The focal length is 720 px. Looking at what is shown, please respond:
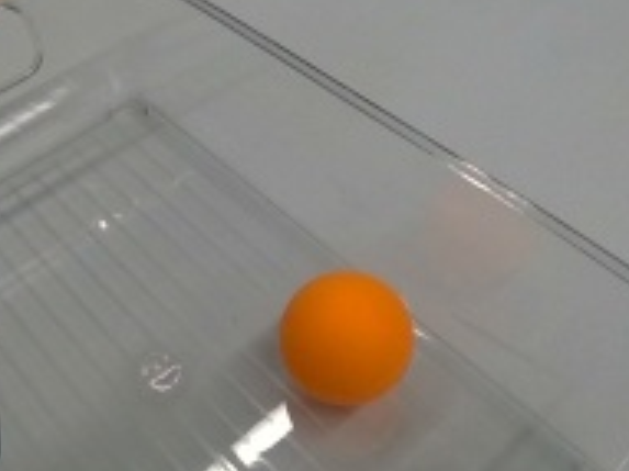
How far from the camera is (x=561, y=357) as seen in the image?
0.24 m

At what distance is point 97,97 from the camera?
338 millimetres

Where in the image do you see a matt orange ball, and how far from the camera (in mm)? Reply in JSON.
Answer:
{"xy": [344, 337], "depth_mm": 202}

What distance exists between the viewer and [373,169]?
0.994 ft

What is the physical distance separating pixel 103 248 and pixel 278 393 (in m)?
0.10

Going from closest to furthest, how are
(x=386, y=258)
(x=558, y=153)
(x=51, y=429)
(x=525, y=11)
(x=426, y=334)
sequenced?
(x=51, y=429)
(x=426, y=334)
(x=386, y=258)
(x=558, y=153)
(x=525, y=11)

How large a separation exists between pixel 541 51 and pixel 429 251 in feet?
0.44

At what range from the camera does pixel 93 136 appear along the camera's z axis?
0.32 m

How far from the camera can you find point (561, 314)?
10.08 inches

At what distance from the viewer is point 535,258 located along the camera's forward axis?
0.27 meters

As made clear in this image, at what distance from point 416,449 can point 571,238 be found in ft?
0.35

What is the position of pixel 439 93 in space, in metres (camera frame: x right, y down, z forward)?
(0.056, -0.064, 0.330)

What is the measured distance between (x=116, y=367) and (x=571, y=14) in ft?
0.91

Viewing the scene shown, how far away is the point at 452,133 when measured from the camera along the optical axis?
0.32 m

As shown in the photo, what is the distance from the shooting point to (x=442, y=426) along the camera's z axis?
0.23 m

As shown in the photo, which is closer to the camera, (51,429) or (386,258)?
(51,429)

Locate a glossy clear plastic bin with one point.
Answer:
(502, 209)

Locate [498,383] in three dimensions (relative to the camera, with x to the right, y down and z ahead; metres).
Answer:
(0.061, 0.050, 0.240)

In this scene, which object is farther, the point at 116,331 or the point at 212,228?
the point at 212,228
